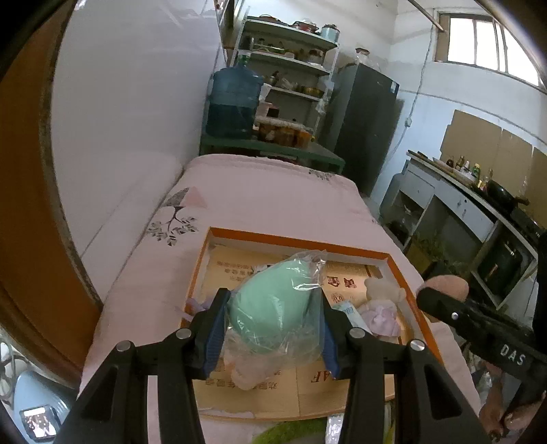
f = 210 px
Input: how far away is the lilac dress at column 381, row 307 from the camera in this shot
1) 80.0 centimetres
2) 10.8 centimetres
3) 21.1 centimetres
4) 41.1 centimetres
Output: 3
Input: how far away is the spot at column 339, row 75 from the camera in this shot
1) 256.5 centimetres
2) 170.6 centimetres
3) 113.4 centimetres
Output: 2
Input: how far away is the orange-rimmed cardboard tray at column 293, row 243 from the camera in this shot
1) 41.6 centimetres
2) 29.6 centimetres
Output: 2
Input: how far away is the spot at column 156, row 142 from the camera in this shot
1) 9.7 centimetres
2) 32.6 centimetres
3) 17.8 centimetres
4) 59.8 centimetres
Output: 2
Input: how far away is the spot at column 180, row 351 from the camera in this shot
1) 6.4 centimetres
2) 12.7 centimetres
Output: 1
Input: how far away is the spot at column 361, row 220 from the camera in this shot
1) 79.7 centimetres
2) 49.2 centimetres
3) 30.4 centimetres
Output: 2
